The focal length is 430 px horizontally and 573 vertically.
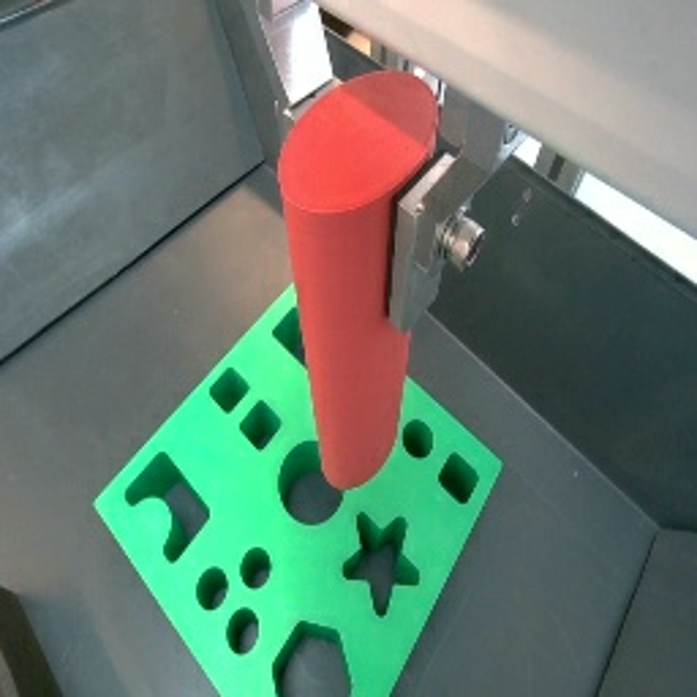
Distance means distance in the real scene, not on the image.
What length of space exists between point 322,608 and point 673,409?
0.291 m

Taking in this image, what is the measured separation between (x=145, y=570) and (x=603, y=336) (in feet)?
1.237

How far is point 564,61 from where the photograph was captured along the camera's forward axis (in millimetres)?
66

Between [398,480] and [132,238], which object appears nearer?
[398,480]

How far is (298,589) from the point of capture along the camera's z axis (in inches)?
11.62

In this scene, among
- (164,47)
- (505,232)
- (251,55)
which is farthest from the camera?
(251,55)

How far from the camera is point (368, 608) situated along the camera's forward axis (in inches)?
11.49

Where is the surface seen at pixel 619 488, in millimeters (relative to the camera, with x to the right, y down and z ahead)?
(257, 97, 387)

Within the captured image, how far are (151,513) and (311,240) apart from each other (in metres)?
0.266

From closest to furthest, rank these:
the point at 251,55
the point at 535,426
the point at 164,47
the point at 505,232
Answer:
the point at 505,232
the point at 535,426
the point at 164,47
the point at 251,55

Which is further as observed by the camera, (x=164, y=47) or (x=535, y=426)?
(x=164, y=47)

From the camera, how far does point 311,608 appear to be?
0.953 ft

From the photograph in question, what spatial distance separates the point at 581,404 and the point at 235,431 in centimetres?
30.6

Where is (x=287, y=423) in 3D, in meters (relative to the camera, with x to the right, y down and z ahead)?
(-0.044, 0.046, 0.350)

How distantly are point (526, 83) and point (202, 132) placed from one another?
504 millimetres

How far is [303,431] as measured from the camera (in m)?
0.348

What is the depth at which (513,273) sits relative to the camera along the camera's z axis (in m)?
0.390

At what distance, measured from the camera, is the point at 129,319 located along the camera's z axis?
44.8 centimetres

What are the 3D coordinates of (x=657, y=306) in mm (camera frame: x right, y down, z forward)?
(233, -23, 309)

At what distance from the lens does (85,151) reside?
1.380ft

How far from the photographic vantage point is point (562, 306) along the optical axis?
36.3 centimetres

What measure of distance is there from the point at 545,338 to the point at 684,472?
0.426 feet

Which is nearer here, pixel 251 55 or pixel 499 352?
pixel 499 352
